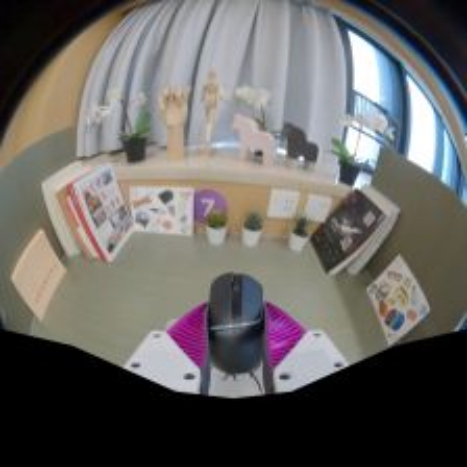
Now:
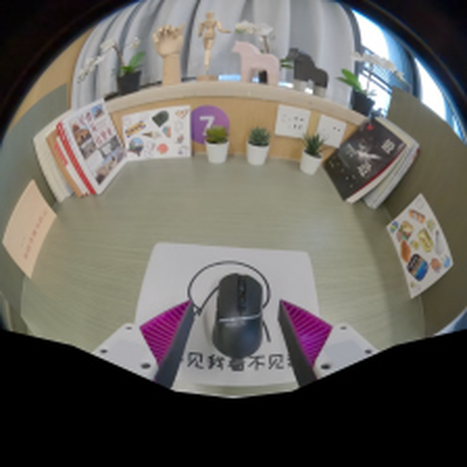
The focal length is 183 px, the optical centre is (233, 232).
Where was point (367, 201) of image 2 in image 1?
[349, 269]
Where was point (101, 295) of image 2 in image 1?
[121, 354]
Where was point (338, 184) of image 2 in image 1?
[322, 257]
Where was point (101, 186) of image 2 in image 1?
[111, 255]
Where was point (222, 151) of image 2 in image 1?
[220, 234]
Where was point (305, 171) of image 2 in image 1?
[293, 249]
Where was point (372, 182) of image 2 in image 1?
[352, 254]
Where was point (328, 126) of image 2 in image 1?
[315, 204]
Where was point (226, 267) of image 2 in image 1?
hidden
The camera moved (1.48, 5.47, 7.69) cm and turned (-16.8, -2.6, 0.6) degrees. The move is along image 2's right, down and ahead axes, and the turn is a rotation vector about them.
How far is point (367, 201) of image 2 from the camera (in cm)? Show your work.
In image 1: (349, 269)
Lens distortion: too large to triangulate
Estimated depth ≈ 38.3 cm
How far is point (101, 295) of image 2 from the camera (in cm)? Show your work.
In image 1: (121, 354)
Lens distortion: too large to triangulate
Estimated depth ≈ 21.8 cm
